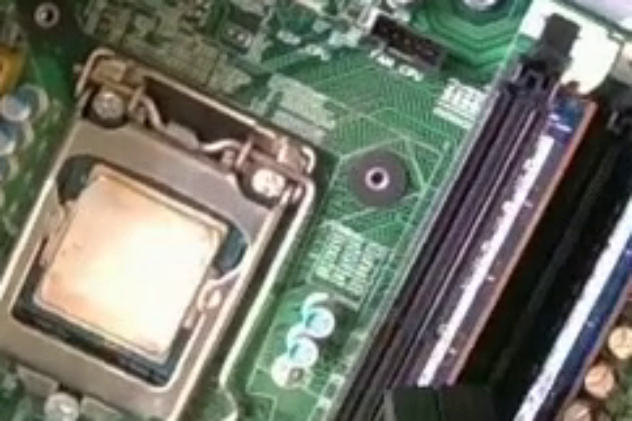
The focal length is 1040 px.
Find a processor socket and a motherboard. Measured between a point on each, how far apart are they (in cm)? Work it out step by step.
Processor socket: at (173, 205), depth ≈ 21.0 cm
Motherboard: at (79, 150), depth ≈ 20.9 cm
Offset across the image ≈ 2.2 cm
Depth offset = 21.0 - 20.9 = 0.1 cm
Straight-line distance = sqrt(offset across the image^2 + depth offset^2) = sqrt(2.2^2 + 0.1^2) = 2.2 cm
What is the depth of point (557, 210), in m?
0.196
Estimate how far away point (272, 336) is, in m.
0.217
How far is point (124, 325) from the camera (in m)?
0.212
